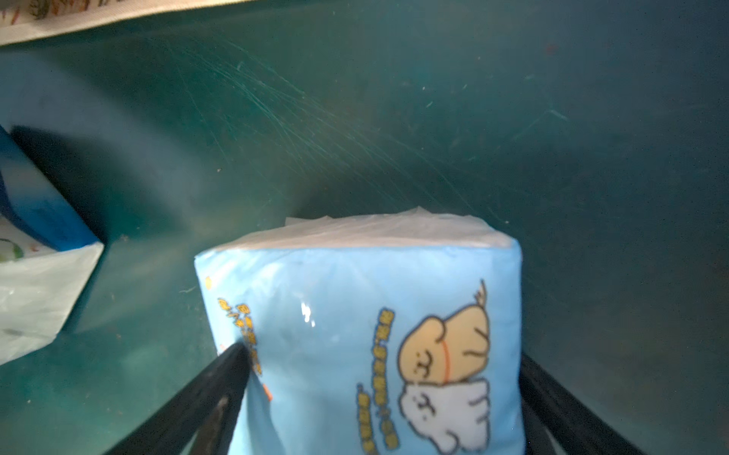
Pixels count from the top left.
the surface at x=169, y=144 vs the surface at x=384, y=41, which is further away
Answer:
the surface at x=169, y=144
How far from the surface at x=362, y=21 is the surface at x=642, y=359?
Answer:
~168 millimetres
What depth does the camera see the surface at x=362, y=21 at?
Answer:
~114 millimetres
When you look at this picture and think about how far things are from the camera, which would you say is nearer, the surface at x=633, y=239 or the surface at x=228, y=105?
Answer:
the surface at x=633, y=239
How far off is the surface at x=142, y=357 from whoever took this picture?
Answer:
~162 millimetres
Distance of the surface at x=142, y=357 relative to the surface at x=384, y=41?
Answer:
~221 millimetres
